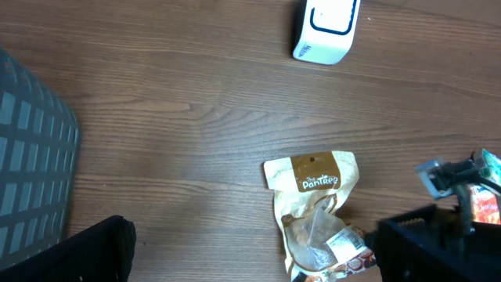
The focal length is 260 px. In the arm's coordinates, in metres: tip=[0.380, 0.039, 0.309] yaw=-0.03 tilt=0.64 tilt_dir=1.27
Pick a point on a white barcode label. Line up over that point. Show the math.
White barcode label: at (347, 245)
Where the gripper would land: (211, 194)
Gap right in the picture: about 0.194 m
Gap up in the picture: about -0.070 m
Picture right, in the arm's axes = (cos(yaw), sin(yaw)) = (cos(-0.03), sin(-0.03)) = (1.000, -0.030)
Picture up, in the arm's axes = (-sin(yaw), cos(yaw)) = (0.030, 1.000)
Move = gap right * picture right + gap up * picture up = 0.194 * (1.000, -0.030) + (-0.070) * (0.030, 1.000) = (0.192, -0.076) m
Target = tip + move = (0.380, 0.039) + (0.192, -0.076) = (0.572, -0.037) m
Distance to move = sqrt(0.192^2 + (-0.076)^2) = 0.206 m
Lined up before the move (within 0.02 m)? 0.206 >= 0.02, so no
